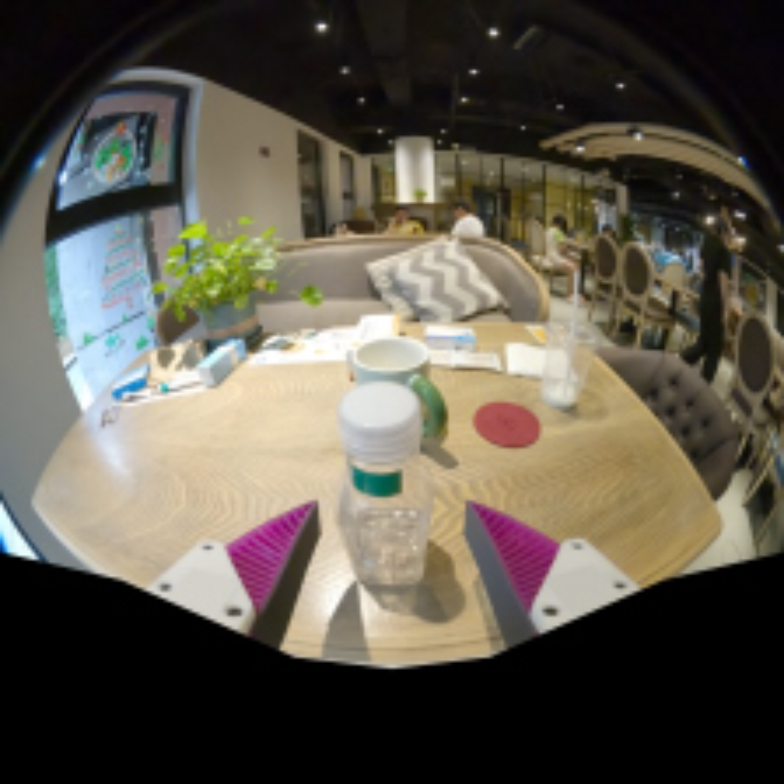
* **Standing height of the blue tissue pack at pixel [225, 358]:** 0.039 metres
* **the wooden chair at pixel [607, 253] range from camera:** 2.106 metres
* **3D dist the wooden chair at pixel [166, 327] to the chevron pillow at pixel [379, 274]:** 1.066 metres
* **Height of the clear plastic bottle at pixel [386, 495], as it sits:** 0.164 metres
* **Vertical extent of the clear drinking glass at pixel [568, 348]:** 0.109 metres
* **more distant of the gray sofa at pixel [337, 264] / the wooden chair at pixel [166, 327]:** the gray sofa
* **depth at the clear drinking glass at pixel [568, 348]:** 0.338 metres
